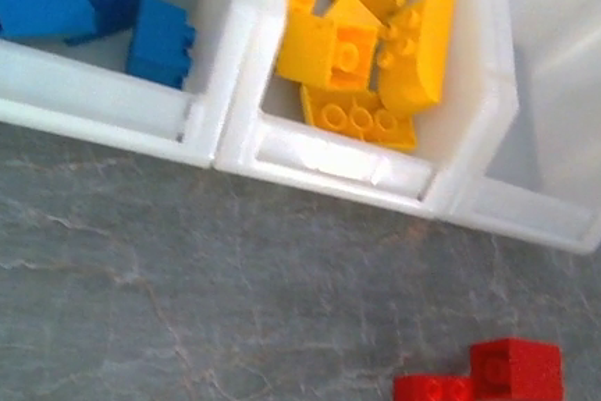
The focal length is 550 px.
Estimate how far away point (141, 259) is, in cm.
23.8
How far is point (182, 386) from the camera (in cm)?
23.3
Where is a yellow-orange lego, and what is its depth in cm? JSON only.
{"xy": [412, 56], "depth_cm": 27.8}
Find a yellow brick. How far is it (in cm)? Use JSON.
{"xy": [356, 114], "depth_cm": 29.0}
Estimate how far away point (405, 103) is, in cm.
28.7
